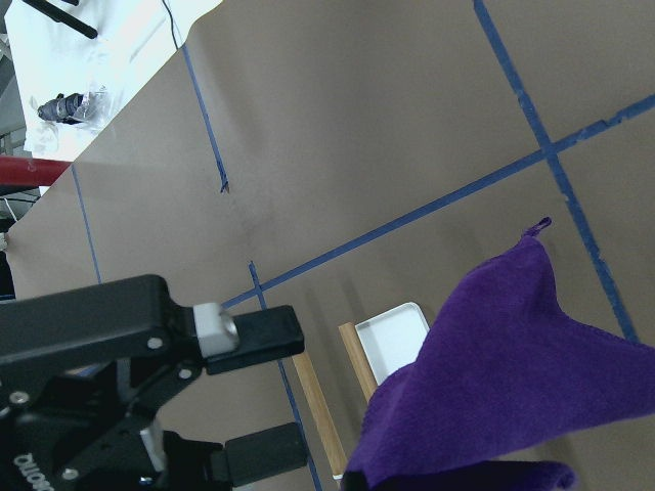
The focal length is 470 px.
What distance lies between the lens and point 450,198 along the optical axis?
48.5cm

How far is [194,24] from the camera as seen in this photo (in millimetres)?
713

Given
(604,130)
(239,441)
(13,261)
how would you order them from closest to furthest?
(239,441) → (604,130) → (13,261)

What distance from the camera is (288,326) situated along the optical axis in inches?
8.43

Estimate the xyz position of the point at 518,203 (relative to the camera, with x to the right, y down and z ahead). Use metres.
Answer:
(0.178, -0.038, 0.445)

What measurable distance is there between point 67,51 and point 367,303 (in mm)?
1049

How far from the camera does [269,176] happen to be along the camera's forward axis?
25.09 inches

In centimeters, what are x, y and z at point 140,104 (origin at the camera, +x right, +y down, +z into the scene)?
(-32.2, -23.9, 81.1)

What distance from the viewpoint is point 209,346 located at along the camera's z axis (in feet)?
0.66

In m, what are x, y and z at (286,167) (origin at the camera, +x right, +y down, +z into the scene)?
(-0.056, -0.100, 0.619)

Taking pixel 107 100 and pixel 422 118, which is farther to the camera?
pixel 107 100

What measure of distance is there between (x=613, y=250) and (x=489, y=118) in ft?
0.54

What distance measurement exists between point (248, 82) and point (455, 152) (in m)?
0.32

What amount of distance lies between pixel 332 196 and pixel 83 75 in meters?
0.84

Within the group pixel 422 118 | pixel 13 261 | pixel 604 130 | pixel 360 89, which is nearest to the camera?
pixel 604 130

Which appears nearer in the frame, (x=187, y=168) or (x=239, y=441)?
(x=239, y=441)

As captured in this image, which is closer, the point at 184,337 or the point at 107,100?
the point at 184,337

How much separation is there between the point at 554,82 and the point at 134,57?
85.3cm

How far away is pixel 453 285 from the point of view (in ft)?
1.60

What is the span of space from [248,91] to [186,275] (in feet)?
0.99

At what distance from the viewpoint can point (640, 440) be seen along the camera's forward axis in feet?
1.29

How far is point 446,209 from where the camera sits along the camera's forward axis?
0.49m

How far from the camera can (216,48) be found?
0.69 metres
